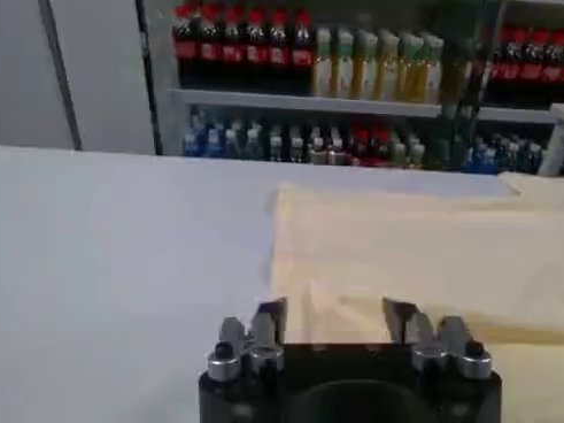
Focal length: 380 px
1. Between the surface at (399,135) and the surface at (35,169), which is at greater depth?
the surface at (399,135)
2. So which is further, the surface at (93,369) or the surface at (388,41)?
the surface at (388,41)
3. How far does the camera sit from the surface at (512,148), in inches?
roughly 50.4in
4. How much farther from the viewer is the surface at (407,133) than the surface at (469,113), in inches?
roughly 10.9in
5. What's the spatial distance between the surface at (469,113) and the surface at (35,169), in inches?
roughly 44.5in
